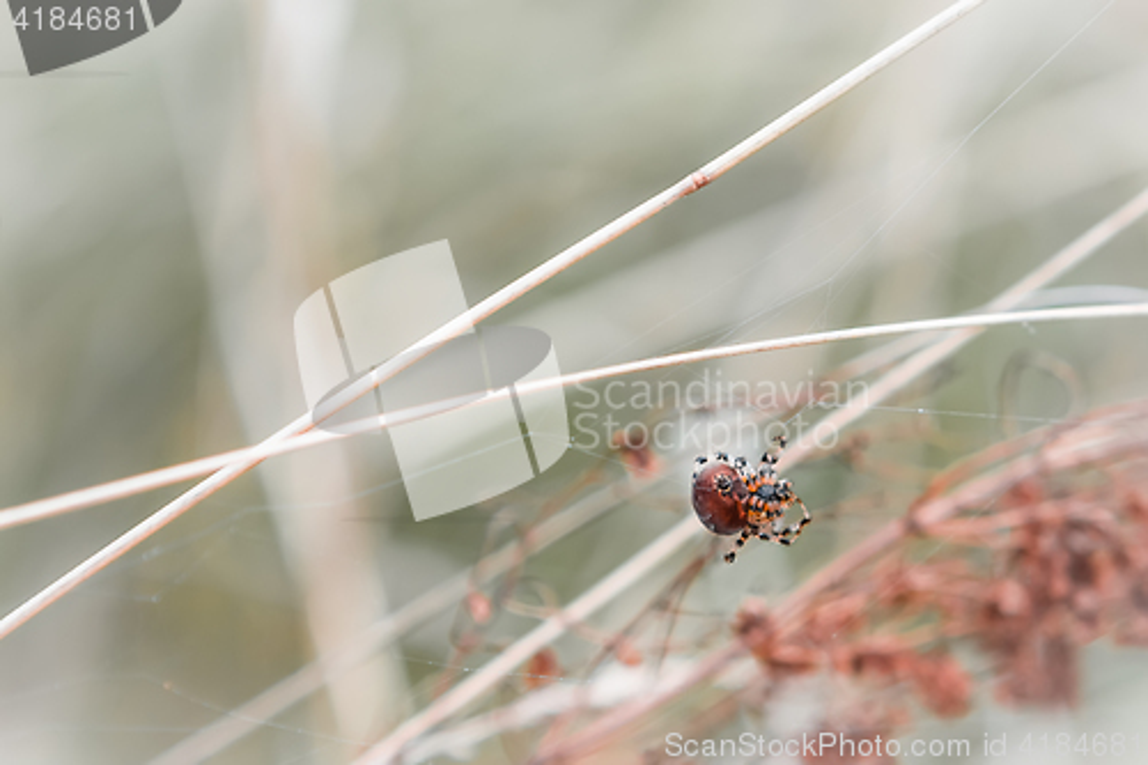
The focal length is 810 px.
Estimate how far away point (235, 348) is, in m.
0.15
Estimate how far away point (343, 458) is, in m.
0.14
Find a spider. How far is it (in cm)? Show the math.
Pixel: (745, 499)
Opposite edges: (694, 476), (807, 524)
Size in the image = sqrt((807 - 694)^2 + (524 - 476)^2) = 123 px
True size ≈ 1.7 cm
Distance from the camera = focal length * true size / size in the image = 810 * 1.7 / 123 = 11.2 cm
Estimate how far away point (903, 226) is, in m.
0.14
